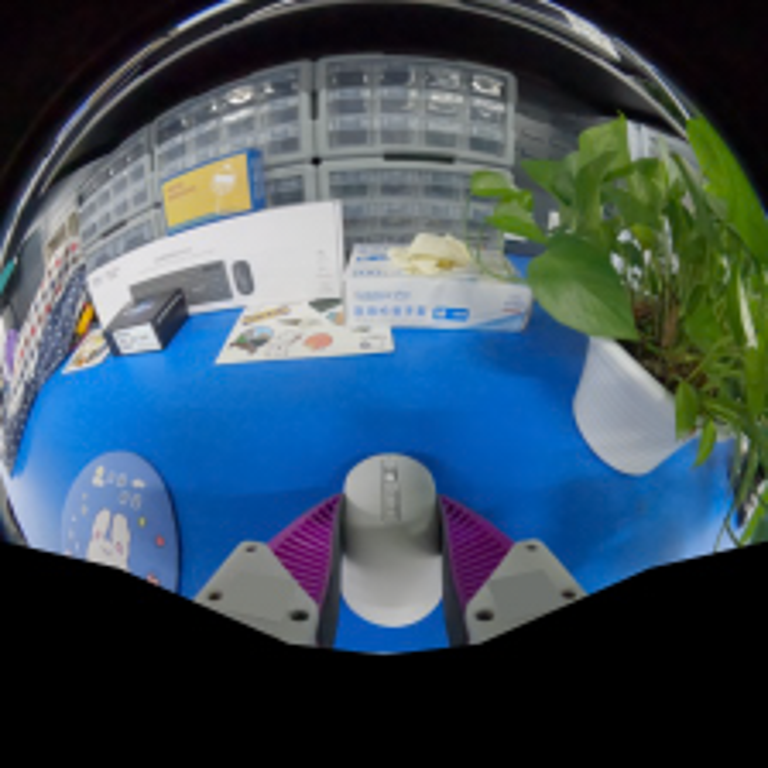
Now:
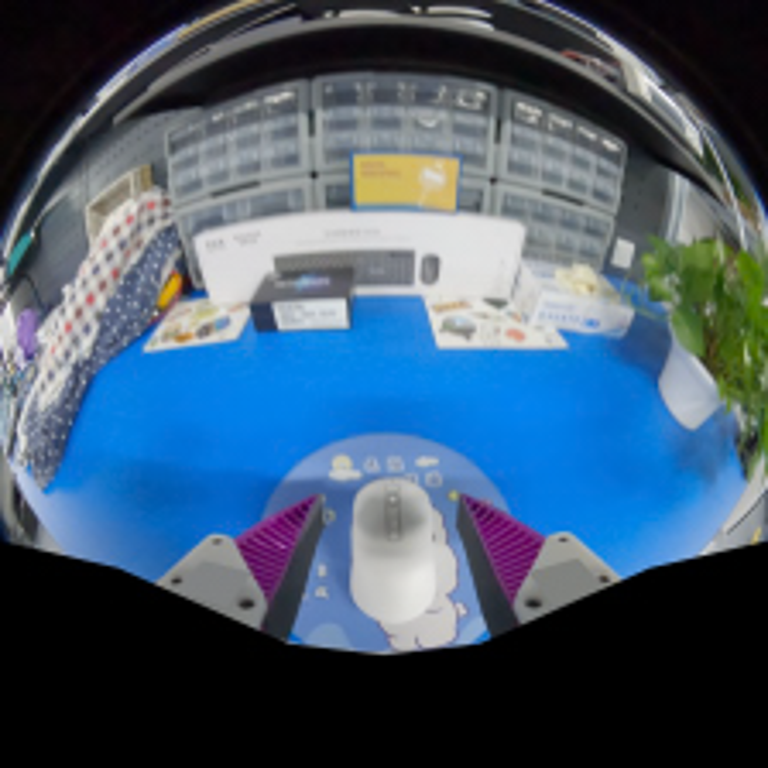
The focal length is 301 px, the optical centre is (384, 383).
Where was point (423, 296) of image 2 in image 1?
[244, 307]
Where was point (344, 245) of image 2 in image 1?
[169, 267]
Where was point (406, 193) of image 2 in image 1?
[203, 205]
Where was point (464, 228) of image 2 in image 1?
[263, 224]
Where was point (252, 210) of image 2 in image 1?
[124, 245]
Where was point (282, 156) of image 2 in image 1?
[138, 194]
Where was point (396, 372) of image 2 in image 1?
[167, 392]
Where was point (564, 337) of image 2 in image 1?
[395, 338]
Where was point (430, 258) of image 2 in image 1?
[239, 266]
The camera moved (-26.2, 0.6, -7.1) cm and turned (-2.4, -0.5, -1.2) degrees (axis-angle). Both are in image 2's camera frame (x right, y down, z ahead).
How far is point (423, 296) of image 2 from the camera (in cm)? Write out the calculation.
Same point in image 1: (244, 307)
Lens distortion: too large to triangulate
Estimated depth ≈ 46.9 cm
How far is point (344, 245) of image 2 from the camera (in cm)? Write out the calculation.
Same point in image 1: (169, 267)
Lens distortion: too large to triangulate
Estimated depth ≈ 40.7 cm
